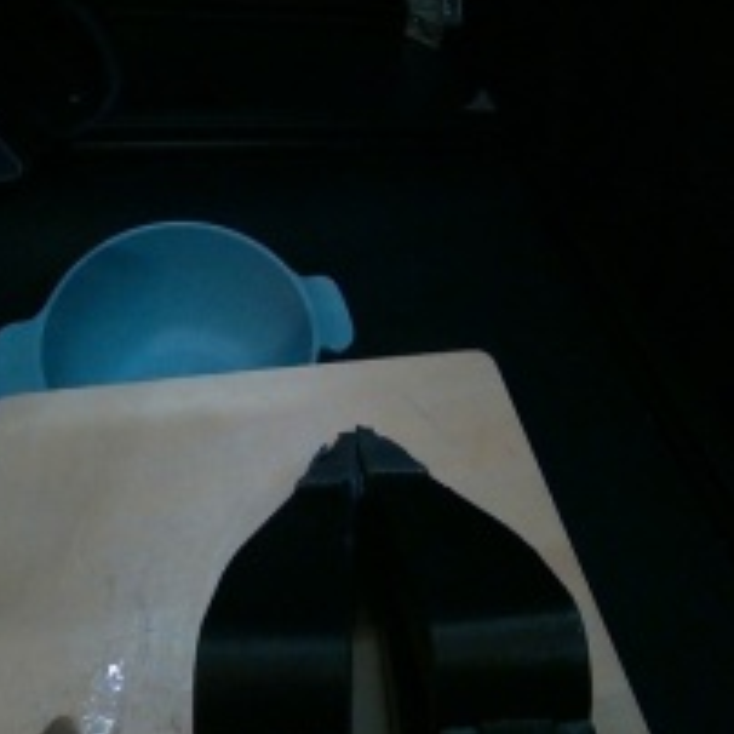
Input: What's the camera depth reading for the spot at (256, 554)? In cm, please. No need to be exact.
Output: 9 cm
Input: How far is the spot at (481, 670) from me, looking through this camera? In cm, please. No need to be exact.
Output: 7 cm
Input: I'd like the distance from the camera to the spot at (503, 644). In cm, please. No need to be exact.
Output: 7 cm
